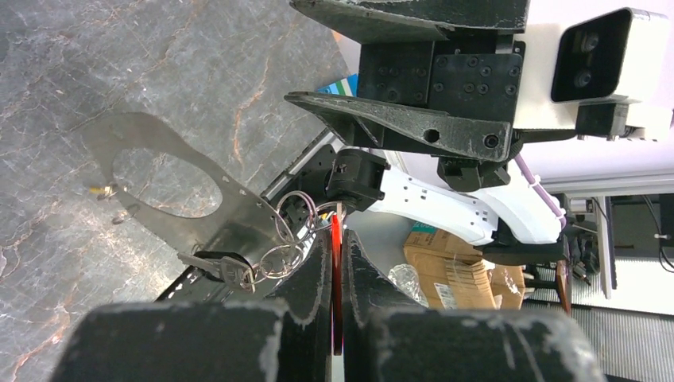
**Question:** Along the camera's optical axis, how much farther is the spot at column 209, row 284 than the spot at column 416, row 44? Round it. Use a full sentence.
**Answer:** Subtracting the depth of the spot at column 416, row 44 from that of the spot at column 209, row 284 gives 22 centimeters.

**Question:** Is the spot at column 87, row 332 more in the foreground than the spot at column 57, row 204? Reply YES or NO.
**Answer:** YES

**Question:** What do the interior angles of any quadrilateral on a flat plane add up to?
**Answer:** They add up to 360 degrees.

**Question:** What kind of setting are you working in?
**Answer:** An indoor robot workspace

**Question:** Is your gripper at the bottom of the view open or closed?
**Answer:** Closed

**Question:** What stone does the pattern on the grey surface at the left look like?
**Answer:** Marble

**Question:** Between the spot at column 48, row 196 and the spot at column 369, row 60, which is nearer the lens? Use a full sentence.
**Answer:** Of the spot at column 369, row 60 and the spot at column 48, row 196, the shallower in depth is the spot at column 369, row 60.

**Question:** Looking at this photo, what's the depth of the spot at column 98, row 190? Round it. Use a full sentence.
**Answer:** The distance between the lens and the spot at column 98, row 190 is 35 centimeters.

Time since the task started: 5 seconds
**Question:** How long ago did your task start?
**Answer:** 5 seconds ago

